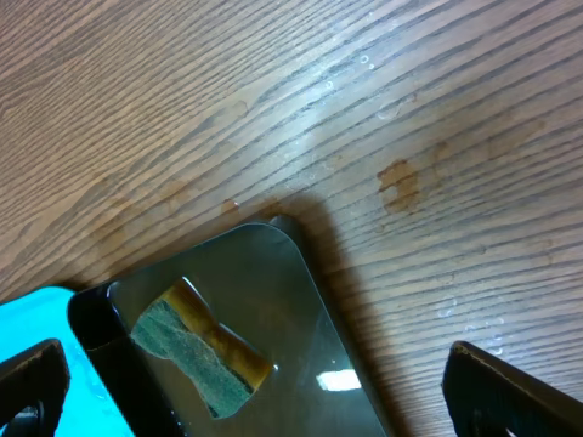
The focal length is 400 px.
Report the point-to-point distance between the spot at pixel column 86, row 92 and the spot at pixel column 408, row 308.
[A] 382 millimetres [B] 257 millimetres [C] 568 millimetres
[B]
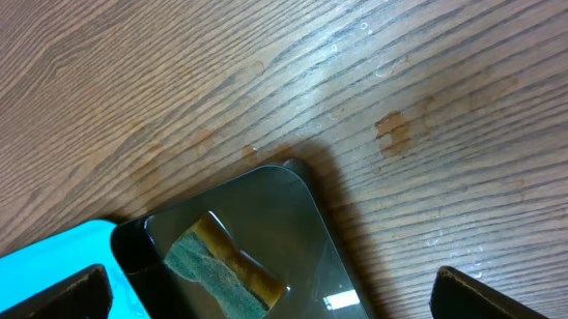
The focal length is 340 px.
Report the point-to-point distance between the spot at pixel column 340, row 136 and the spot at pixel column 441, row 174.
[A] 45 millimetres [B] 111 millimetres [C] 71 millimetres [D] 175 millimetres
[C]
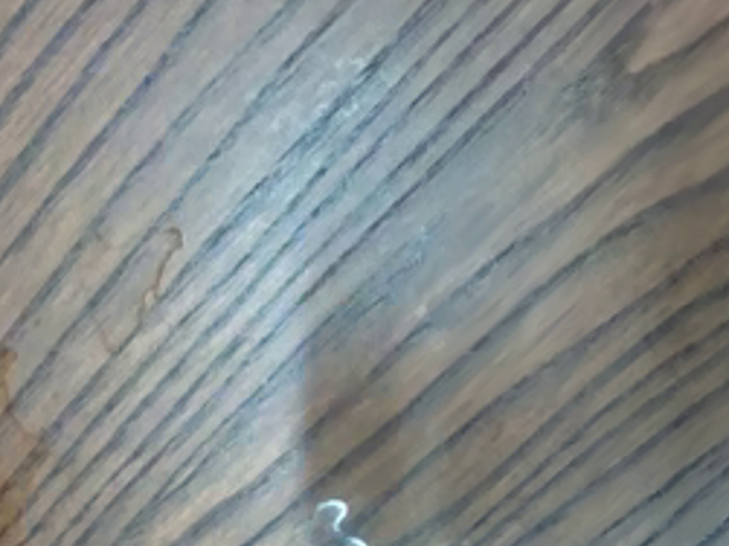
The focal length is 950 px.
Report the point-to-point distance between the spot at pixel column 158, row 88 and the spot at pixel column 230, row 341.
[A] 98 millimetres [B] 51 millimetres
[B]
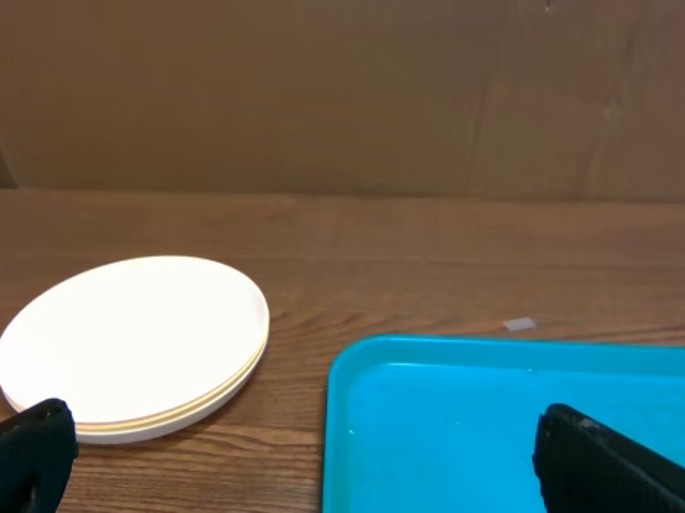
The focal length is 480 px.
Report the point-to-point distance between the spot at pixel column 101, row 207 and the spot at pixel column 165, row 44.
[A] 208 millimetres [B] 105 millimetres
[A]
